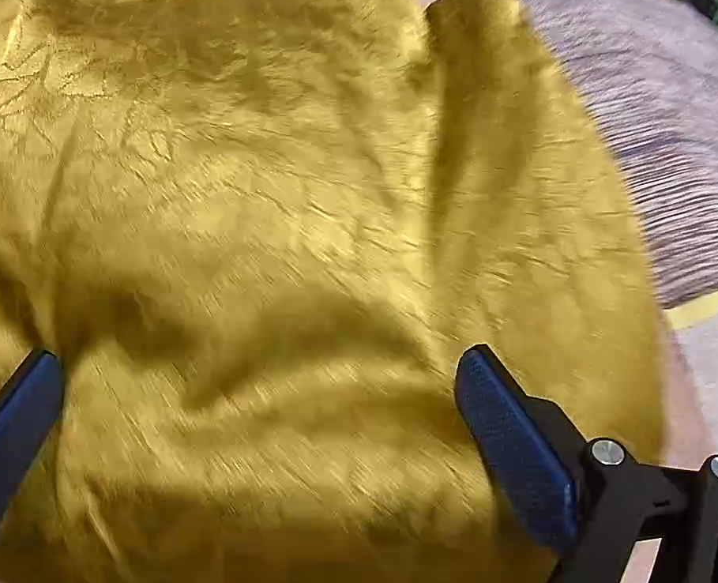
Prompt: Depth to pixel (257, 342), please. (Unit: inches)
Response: 4.5 in

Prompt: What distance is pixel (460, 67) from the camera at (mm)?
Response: 173 mm

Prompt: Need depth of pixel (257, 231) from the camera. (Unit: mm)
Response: 125 mm

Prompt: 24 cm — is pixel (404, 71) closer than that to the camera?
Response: yes

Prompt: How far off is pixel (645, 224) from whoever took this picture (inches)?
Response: 8.1 in

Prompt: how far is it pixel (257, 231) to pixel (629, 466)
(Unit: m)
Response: 0.103 m

